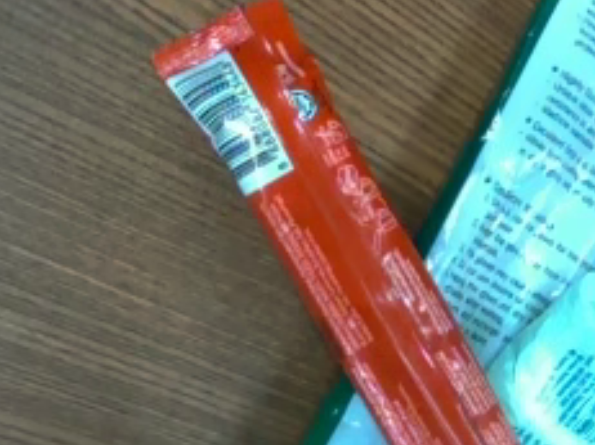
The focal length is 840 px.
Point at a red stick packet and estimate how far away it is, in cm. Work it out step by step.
Location: (240, 73)
Endpoints: (331, 340), (432, 283)
Span in the image = sqrt((432 - 331)^2 + (340 - 283)^2) = 116 px
True span ≈ 2.7 cm
Distance from the camera = focal length * true span / span in the image = 840 * 2.7 / 116 = 19.6 cm
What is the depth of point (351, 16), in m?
0.206
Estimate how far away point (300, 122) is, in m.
0.192
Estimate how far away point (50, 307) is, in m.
0.188
